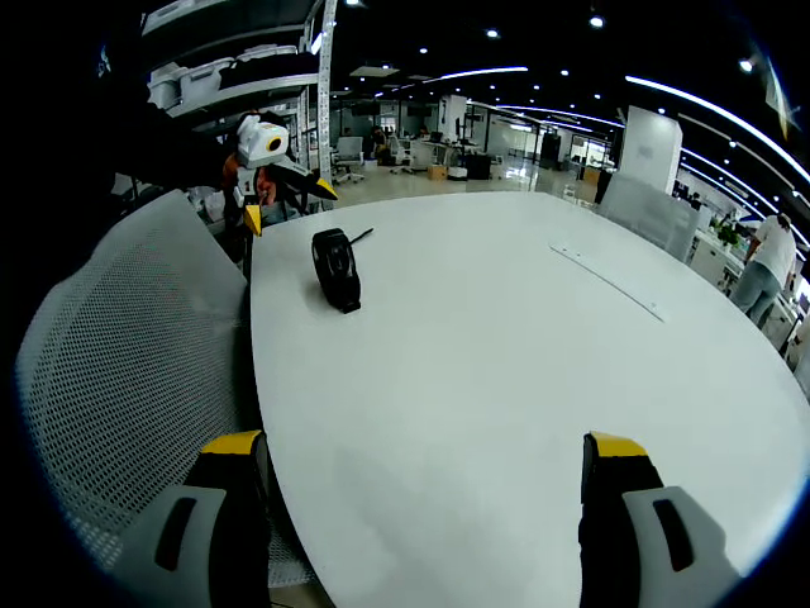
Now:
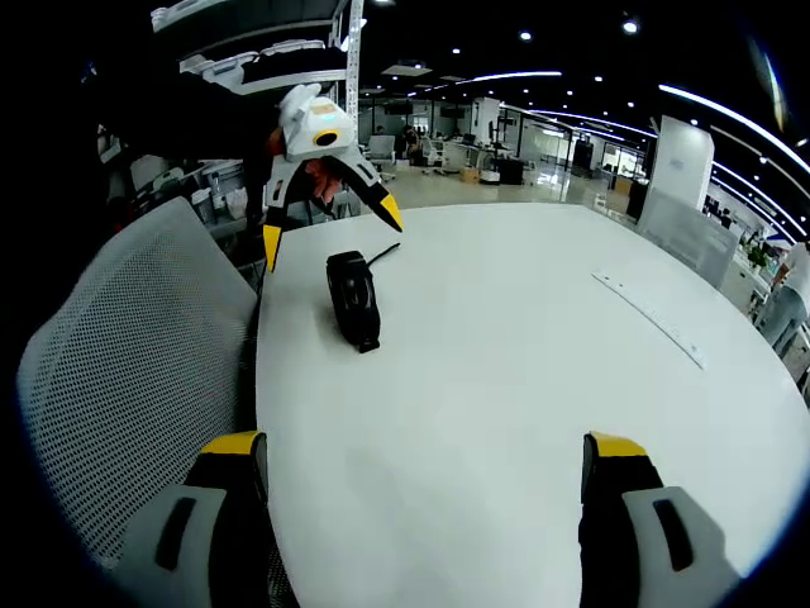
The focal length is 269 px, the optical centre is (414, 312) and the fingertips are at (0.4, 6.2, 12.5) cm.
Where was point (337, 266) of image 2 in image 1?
[321, 241]
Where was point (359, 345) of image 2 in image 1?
[342, 307]
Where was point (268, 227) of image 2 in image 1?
[250, 206]
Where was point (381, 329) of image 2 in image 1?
[361, 296]
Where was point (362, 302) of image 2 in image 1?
[345, 267]
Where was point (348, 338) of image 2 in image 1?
[333, 303]
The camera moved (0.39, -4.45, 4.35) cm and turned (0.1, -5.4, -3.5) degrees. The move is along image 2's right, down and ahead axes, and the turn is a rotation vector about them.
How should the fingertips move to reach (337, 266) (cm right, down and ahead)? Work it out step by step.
Match in image 1: (321, 241)
Lens distortion: too large to triangulate
Estimated depth ≈ 27.6 cm
Right of the camera ≈ -8.2 cm
Down from the camera ≈ -4.9 cm
Offset = (right, down, depth) − fingertips = (-8.2, -4.9, 27.6) − (0.4, 6.2, 12.5) = (-8.6, -11.1, 15.1) cm
If I closed now, would that point be between the fingertips? no
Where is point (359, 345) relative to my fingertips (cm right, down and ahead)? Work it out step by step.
Match in image 1: (342, 307)
Lens distortion: small
Corrected for the turn = (342, 307) rotated by (-0.1, 5.4, 3.5) degrees = (369, 304)
Disparity in y = 304 − 345 = -41 px
Pixels from centre = 304 − 312 = -8 px
Depth = (focal length × move down − pixels from centre × move ahead) ÷ disparity = (269 × (-4.45) − (-8) × 4.35) ÷ (-41) = (-1197.05 − (-34.8)) ÷ (-41) = -1162.25 ÷ (-41) = 28.3 cm
Right of the camera ≈ -6.0 cm
Down from the camera ≈ 3.5 cm
Offset = (right, down, depth) − fingertips = (-6.0, 3.5, 28.3) − (0.4, 6.2, 12.5) = (-6.4, -2.7, 15.8) cm
If I closed now, would that point be between the fingertips? no
